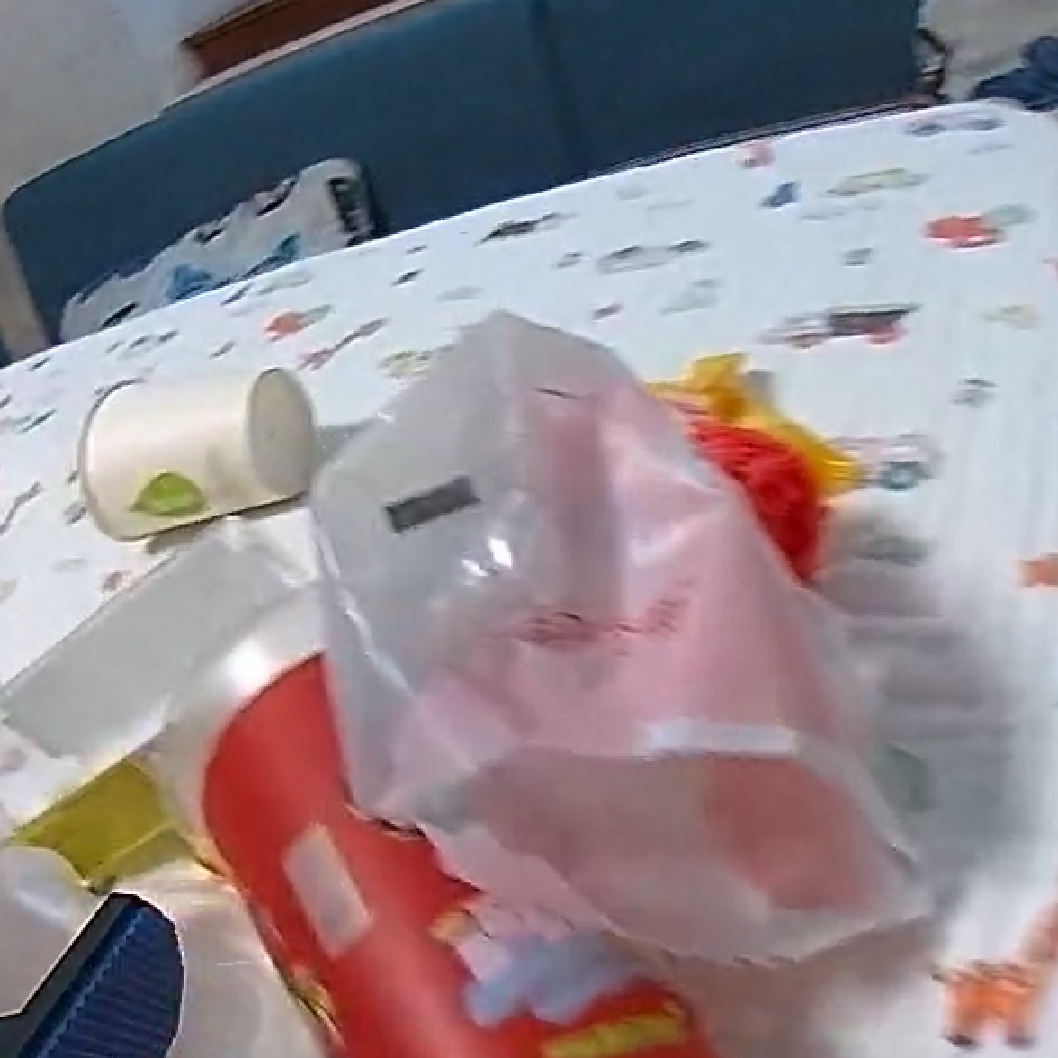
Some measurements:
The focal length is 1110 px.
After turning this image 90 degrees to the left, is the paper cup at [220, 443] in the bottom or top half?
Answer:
Bottom
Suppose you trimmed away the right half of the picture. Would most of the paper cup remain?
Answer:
Yes
